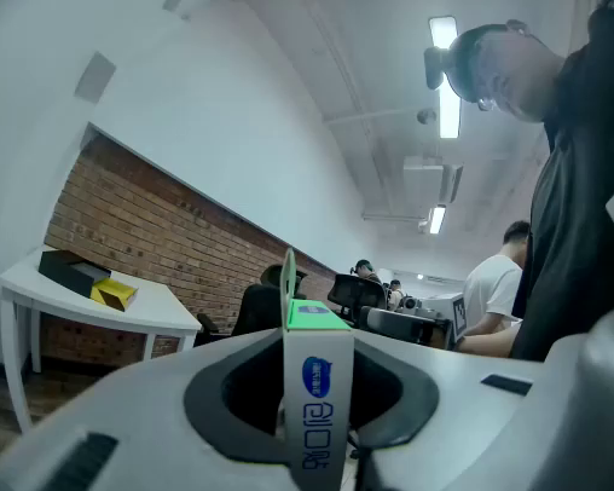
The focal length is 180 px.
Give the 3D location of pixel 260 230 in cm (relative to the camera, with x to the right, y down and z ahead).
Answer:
(-45.9, -14.8, 176.4)

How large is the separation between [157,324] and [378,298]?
1130 millimetres

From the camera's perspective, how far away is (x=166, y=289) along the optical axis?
3.201 ft

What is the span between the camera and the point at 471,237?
139.06 inches

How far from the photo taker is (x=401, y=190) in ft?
10.290

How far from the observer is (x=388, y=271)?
15.371ft

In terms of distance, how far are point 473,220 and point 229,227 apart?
14.791ft

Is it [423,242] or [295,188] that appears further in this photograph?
[423,242]

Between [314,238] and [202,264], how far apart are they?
140.6cm

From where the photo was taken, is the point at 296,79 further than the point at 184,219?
Yes

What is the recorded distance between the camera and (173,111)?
2.643 ft

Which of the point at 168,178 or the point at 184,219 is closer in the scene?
the point at 168,178

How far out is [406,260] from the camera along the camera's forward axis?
4.359 metres

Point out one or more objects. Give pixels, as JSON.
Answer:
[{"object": "open box", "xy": [76, 272]}]

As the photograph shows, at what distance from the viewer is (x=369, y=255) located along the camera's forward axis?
4.610 meters

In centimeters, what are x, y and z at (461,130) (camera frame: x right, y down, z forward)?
(192.1, -141.8, 162.1)

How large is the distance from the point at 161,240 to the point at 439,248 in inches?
203.45

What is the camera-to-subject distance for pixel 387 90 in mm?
1569
